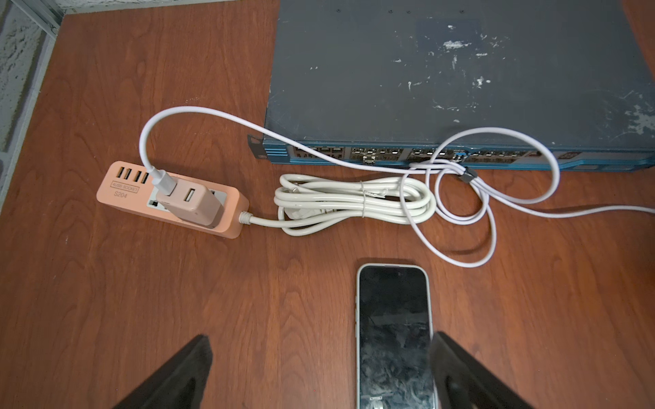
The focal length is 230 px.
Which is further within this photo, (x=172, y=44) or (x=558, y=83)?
(x=172, y=44)

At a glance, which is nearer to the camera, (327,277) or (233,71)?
(327,277)

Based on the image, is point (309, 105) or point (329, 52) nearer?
point (309, 105)

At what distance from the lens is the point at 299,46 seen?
287 mm

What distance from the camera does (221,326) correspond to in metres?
0.242

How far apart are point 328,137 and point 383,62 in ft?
0.391

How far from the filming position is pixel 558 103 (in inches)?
10.09

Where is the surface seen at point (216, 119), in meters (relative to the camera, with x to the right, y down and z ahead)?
(-0.144, -0.117, 0.313)

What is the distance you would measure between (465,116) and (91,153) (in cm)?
46.9

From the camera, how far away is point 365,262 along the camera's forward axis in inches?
10.09

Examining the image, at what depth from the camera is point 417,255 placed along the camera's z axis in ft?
0.844

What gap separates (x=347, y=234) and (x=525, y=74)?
0.273m

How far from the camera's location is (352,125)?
25.6 cm

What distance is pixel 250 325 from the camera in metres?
0.242

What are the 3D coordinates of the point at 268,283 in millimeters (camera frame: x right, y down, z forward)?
(-59, 74, 253)

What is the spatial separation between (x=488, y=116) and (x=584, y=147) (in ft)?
0.324

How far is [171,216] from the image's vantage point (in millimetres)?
245

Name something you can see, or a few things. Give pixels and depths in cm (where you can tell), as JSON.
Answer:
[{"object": "pale charger block", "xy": [193, 205], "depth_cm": 19.8}, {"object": "long thin white charging cable", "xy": [198, 109]}, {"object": "peach-coloured power strip", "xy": [123, 191], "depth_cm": 25.3}]
